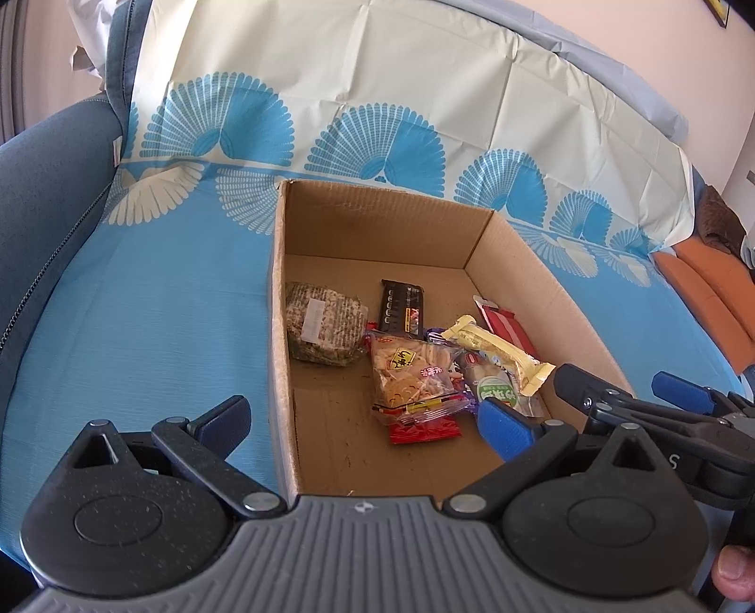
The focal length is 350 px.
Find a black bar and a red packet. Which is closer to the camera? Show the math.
Black bar: at (401, 314), depth: about 36.5 cm
Red packet: at (425, 430), depth: about 28.0 cm
Comparison: 28.0 < 36.5
Answer: red packet
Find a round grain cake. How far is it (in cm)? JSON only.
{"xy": [323, 323], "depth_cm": 31.8}
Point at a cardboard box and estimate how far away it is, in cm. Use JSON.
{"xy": [279, 330], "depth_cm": 20.7}
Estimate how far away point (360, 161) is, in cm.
58.4
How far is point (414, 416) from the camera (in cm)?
26.7
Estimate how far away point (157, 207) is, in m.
0.45
